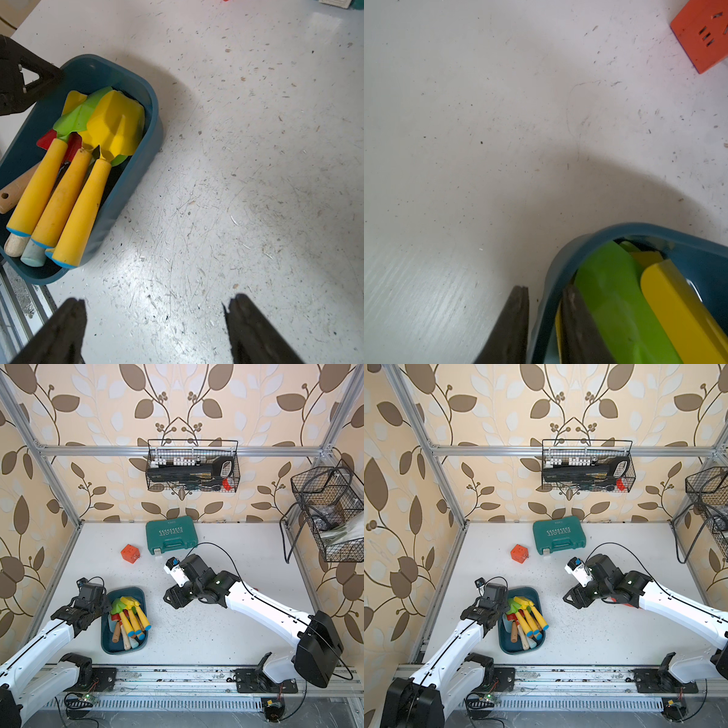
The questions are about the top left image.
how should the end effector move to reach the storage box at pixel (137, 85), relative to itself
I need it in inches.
0.7 inches left, 2.4 inches up and 8.5 inches forward in the gripper frame.
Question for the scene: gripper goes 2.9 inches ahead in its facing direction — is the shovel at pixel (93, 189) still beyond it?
Yes.
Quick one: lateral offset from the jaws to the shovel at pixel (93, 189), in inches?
It's 2.5 inches left.
